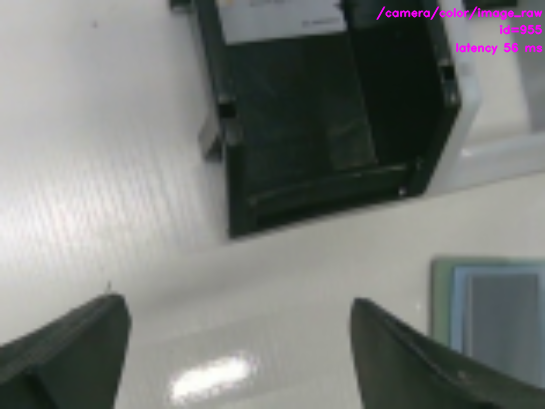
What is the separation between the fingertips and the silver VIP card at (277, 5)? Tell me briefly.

Estimated at 8.6 inches.

